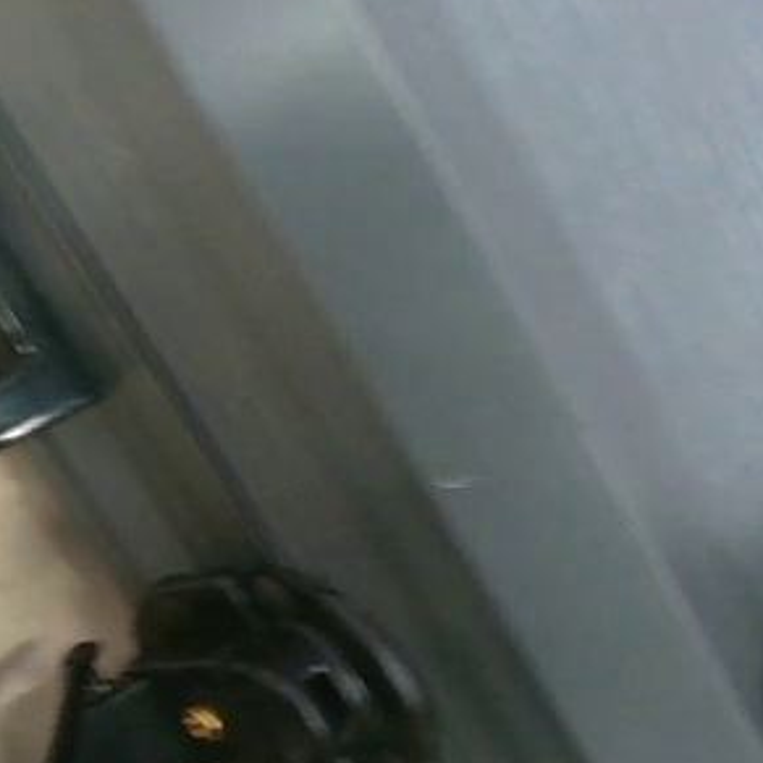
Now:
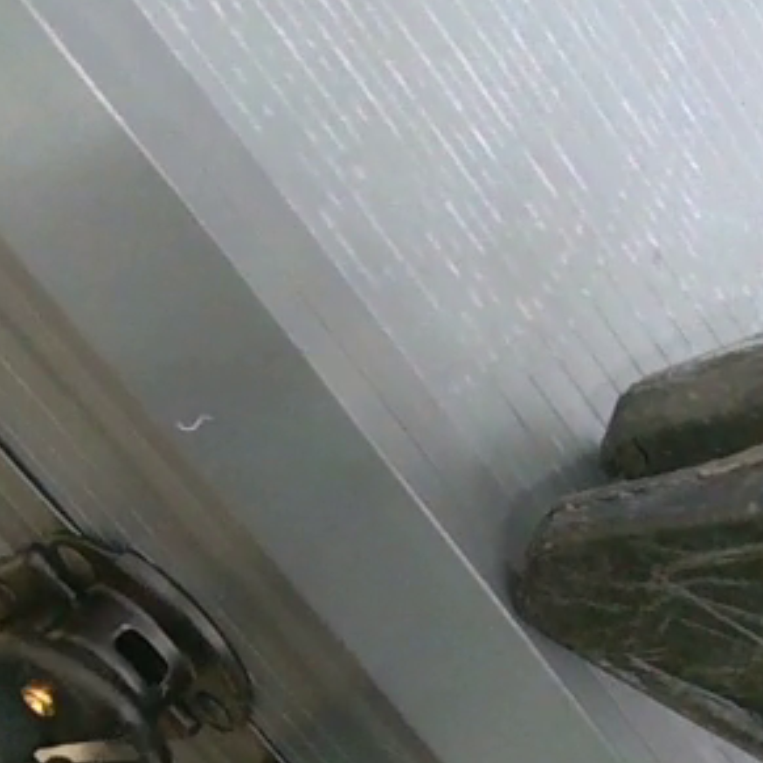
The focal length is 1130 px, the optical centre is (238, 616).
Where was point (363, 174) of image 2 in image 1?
[652, 245]
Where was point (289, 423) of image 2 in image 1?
[551, 492]
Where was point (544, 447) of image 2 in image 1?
out of view
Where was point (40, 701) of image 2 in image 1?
[208, 724]
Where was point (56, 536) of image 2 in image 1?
[255, 565]
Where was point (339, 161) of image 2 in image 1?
[632, 229]
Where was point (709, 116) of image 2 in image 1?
out of view
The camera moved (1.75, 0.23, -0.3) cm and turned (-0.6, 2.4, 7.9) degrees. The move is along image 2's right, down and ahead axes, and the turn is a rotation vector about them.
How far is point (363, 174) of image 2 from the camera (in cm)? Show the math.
Match in image 1: (652, 245)
Lens distortion: small
Without the rotation = (652, 245) rotated by (0.6, -2.4, -7.9) degrees = (546, 187)
Disparity in x = 546 - 363 = 183 px
Pixels from centre = 546 - 238 = 308 px
Depth = (focal length × move right - pixels from centre × move ahead) / disparity = (1130 × 1.75 - 308 × (-0.3)) / 183 = (1977.5 - (-92.4)) / 183 = 2069.9 / 183 = 11.3 cm
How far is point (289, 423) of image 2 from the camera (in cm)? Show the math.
Match in image 1: (551, 492)
Lens distortion: small
Without the rotation = (551, 492) rotated by (0.6, -2.4, -7.9) degrees = (481, 443)
Disparity in x = 481 - 289 = 192 px
Pixels from centre = 481 - 238 = 243 px
Depth = (focal length × move right - pixels from centre × move ahead) / disparity = (1130 × 1.75 - 243 × (-0.3)) / 192 = (1977.5 - (-72.9)) / 192 = 2050.4 / 192 = 10.7 cm
